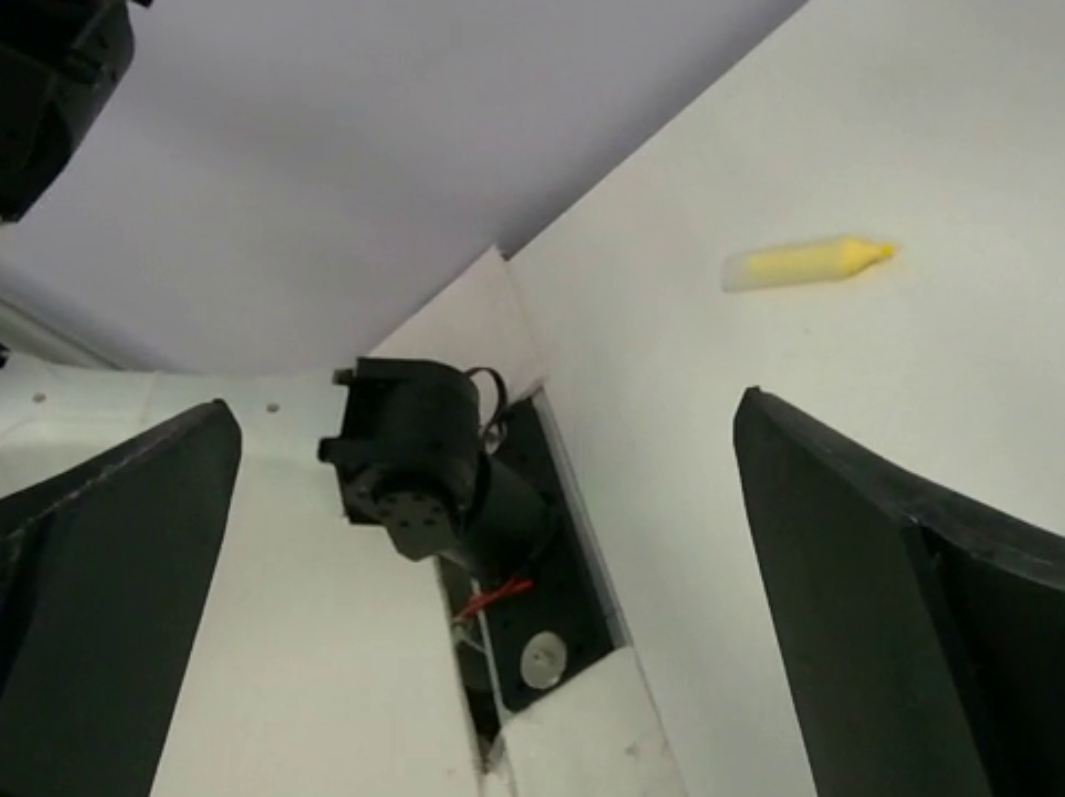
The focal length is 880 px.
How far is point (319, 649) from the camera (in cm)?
59.6
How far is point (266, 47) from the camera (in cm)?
62.4
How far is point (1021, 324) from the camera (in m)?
0.392
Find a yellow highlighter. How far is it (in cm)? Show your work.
Location: (838, 257)
Edge pixels: (723, 274), (894, 251)
Apparent span = √((894 - 723)² + (274 - 251)²) = 173 px
Actual span ≈ 10.3 cm
Depth = focal length × actual span / apparent span = 880 × 10.3 / 173 = 52.4 cm
